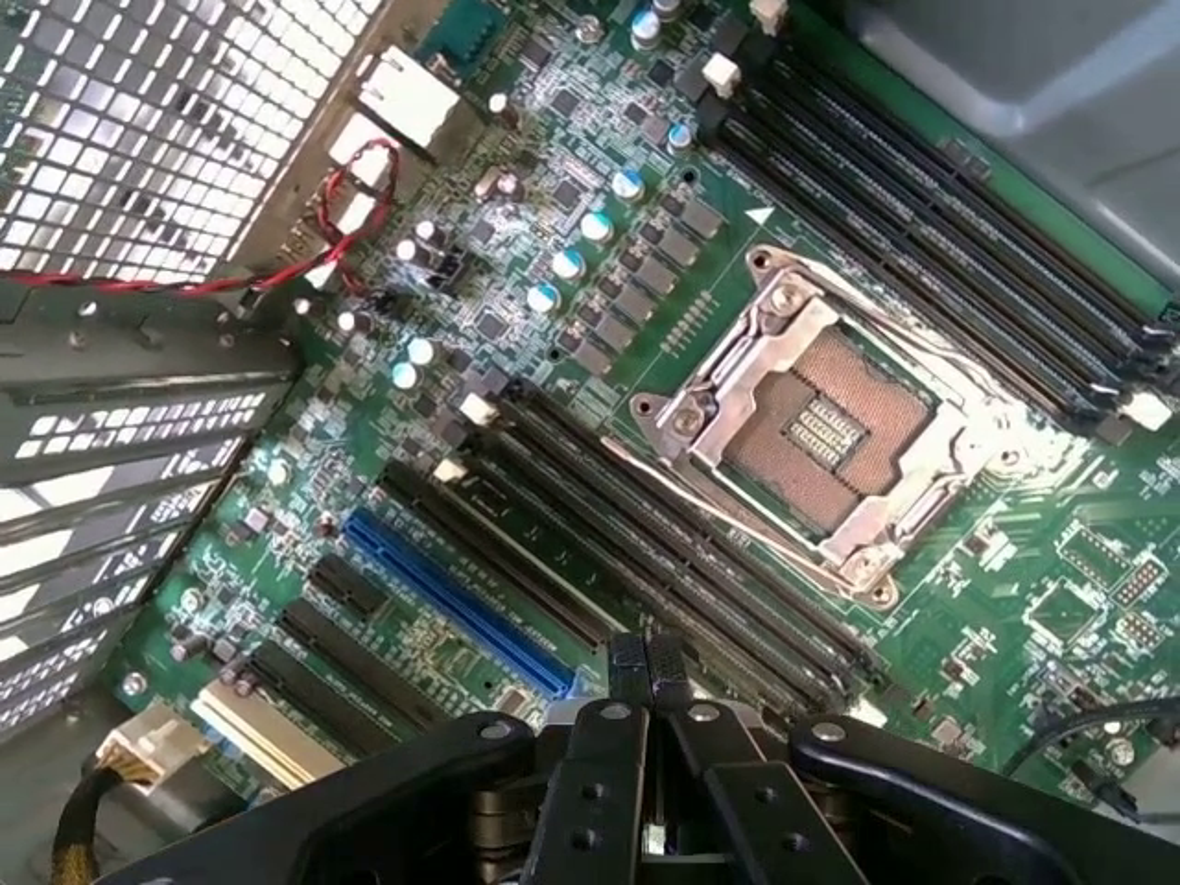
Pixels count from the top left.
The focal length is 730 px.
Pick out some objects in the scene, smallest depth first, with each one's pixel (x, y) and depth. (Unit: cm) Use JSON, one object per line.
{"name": "black cable", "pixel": [1151, 708], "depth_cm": 19.3}
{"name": "black cable", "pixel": [72, 847], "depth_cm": 19.7}
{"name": "green motherboard", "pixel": [1050, 581], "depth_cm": 21.7}

